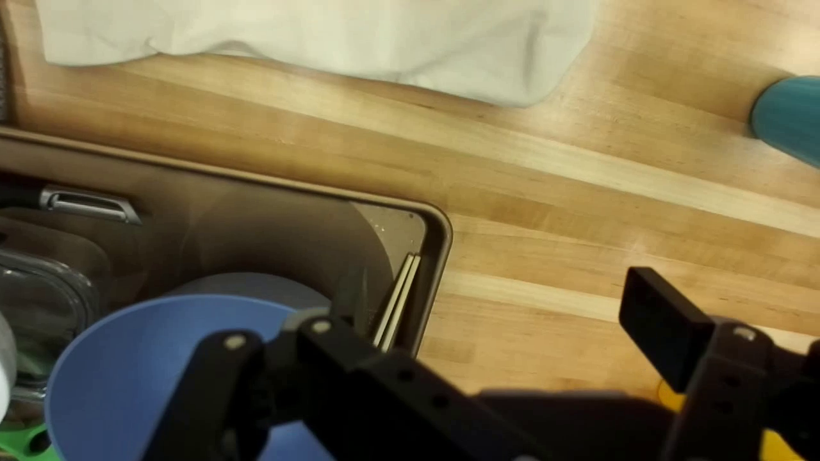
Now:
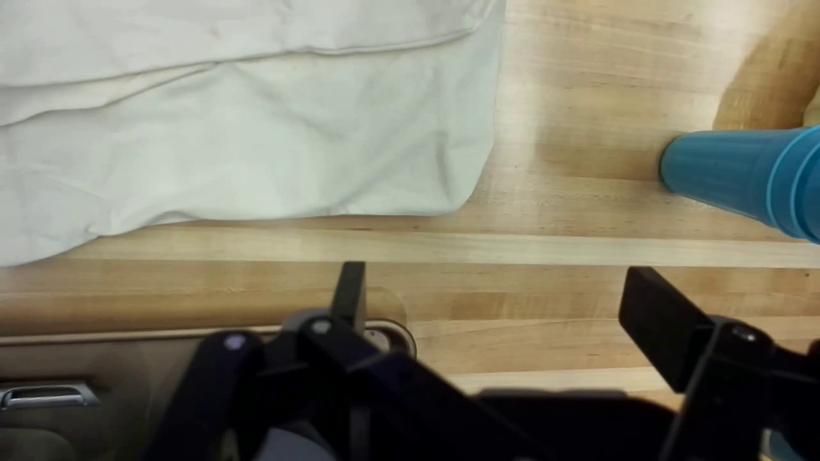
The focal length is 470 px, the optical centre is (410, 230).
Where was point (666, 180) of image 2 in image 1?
[754, 124]
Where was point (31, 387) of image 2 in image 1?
[78, 194]
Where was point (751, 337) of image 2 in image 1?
on the gripper
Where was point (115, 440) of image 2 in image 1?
[150, 262]
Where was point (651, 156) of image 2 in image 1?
[748, 94]
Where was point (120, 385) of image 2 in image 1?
[161, 211]
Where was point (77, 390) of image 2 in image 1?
[120, 207]
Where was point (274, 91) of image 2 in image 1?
out of view
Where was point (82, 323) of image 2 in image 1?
[131, 141]
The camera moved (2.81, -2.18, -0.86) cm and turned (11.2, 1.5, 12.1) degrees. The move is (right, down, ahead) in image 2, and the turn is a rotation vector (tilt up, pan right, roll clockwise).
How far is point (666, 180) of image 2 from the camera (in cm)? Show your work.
Match in image 1: (754, 124)
Lens distortion: small
With the camera's turn undone = (754, 124) rotated by (-11.2, -1.5, -12.1) degrees = (705, 154)
Parallax in x = 705 − 666 = 39 px
Pixels from centre = 705 − 410 = 295 px
Depth = (focal length × move right − pixels from centre × move ahead) ÷ parallax = (470 × 2.81 − 295 × (-0.86)) ÷ 39 = (1320.7 − (-253.7)) ÷ 39 = 1574.4 ÷ 39 = 40.4 cm
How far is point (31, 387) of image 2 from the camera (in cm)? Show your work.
Match in image 1: (78, 194)
Lens distortion: small
With the camera's turn undone = (78, 194) rotated by (-11.2, -1.5, -12.1) degrees = (62, 361)
Parallax in x = 62 − 31 = 31 px
Pixels from centre = 62 − 410 = -348 px
Depth = (focal length × move right − pixels from centre × move ahead) ÷ parallax = (470 × 2.81 − (-348) × (-0.86)) ÷ 31 = (1320.7 − 299.28) ÷ 31 = 1021.42 ÷ 31 = 32.9 cm
